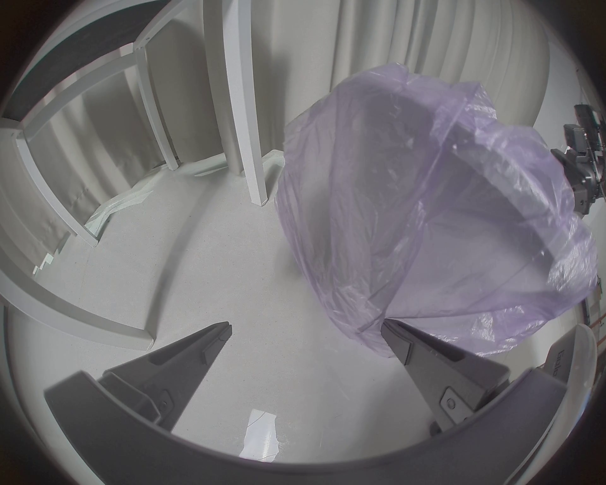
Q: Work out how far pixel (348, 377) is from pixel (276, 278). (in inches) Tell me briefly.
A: The distance is about 6.8 inches.
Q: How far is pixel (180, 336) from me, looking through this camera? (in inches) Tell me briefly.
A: Around 7.5 inches.
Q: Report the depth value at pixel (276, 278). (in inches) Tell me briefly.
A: Around 9.7 inches.
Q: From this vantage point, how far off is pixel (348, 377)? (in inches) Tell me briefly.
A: I'd say 6.7 inches.
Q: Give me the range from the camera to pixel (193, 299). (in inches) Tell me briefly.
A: That's 8.8 inches.
